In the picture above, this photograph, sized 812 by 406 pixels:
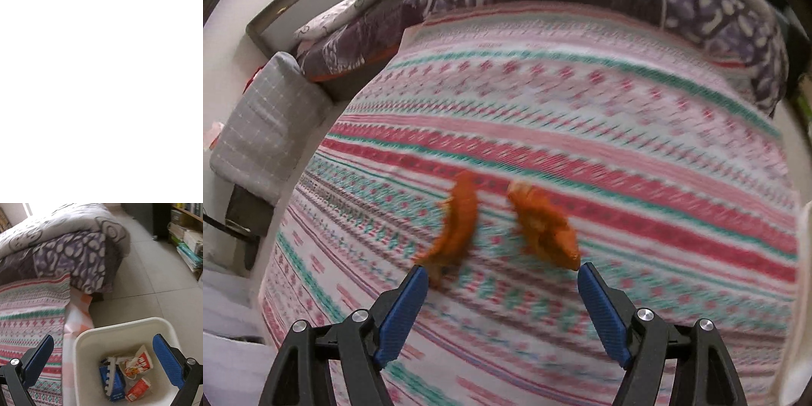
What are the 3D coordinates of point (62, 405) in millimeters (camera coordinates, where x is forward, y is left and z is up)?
(187, 82, -209)

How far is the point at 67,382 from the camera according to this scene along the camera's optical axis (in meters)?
0.217

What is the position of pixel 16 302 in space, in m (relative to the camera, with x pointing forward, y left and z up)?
(0.379, 0.311, 0.005)

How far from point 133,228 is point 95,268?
1095mm

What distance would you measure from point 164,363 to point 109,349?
0.290 metres

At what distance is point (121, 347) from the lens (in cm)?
35.5

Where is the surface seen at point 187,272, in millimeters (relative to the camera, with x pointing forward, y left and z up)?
(672, -580, 211)

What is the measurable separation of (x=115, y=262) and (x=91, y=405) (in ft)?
1.594

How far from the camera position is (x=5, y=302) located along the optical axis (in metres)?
0.394

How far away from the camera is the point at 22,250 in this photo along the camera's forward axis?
442 mm

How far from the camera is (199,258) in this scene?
0.528 m

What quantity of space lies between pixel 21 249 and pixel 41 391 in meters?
0.559

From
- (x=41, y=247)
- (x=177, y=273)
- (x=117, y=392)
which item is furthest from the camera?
(x=177, y=273)

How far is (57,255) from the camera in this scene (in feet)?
1.323

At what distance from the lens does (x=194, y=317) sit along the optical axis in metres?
0.502

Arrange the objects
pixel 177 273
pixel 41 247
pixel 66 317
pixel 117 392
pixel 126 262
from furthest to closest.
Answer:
pixel 126 262
pixel 177 273
pixel 41 247
pixel 117 392
pixel 66 317

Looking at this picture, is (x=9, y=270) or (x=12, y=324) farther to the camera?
(x=9, y=270)

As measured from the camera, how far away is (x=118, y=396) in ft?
1.173

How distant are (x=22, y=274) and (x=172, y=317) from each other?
0.709 m

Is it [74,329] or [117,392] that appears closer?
[74,329]

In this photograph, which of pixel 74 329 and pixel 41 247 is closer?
pixel 74 329

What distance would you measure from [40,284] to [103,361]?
361 mm

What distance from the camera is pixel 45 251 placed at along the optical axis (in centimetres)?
40.3
